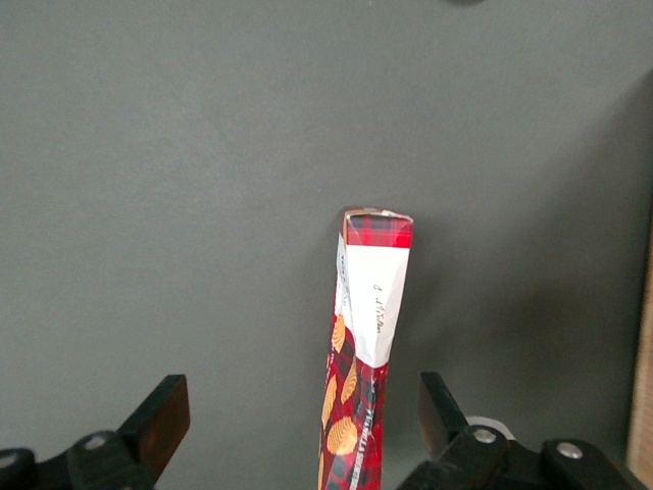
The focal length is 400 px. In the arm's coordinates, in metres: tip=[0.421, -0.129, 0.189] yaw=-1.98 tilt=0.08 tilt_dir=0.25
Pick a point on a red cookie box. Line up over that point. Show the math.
Red cookie box: pixel (366, 306)
Where the gripper would land: (325, 287)
Error right in the picture ≈ 0.031 m
Error up in the picture ≈ 0.010 m, ignoring height (the point only appears below the landing spot because of the viewpoint)
Picture right, in the arm's axes = (cos(yaw), sin(yaw)) = (cos(-1.98), sin(-1.98)) = (-0.398, -0.917)
Picture up, in the arm's axes = (-sin(yaw), cos(yaw)) = (0.917, -0.398)
Move = error right × picture right + error up × picture up = 0.031 × (-0.398, -0.917) + 0.010 × (0.917, -0.398) = (-0.003, -0.032) m
Target = tip + move = (0.421, -0.129) + (-0.003, -0.032) = (0.418, -0.161) m
Length of the move = √((-0.003)² + (-0.032)²) = 0.032 m
Lined up before moving (within 0.02 m)? 0.032 ≥ 0.02, so no
